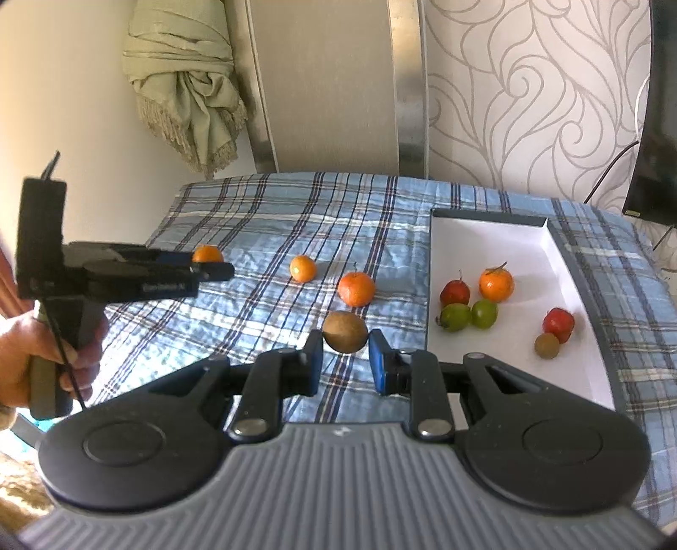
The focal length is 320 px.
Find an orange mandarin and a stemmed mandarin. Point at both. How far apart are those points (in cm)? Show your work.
Orange mandarin: at (496, 284), depth ≈ 29.4 cm
Stemmed mandarin: at (356, 289), depth ≈ 32.3 cm
Offset in the image plane ≈ 14.2 cm
Depth offset = 32.3 - 29.4 = 2.9 cm
Straight-line distance = sqrt(offset in the image plane^2 + depth offset^2) = sqrt(14.2^2 + 2.9^2) = 14.5 cm
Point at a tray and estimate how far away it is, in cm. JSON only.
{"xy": [567, 271], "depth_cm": 29.5}
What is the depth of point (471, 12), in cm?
40.8
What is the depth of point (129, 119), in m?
0.484
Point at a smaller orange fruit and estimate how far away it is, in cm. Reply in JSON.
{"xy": [303, 268], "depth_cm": 36.3}
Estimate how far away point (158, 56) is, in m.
0.422
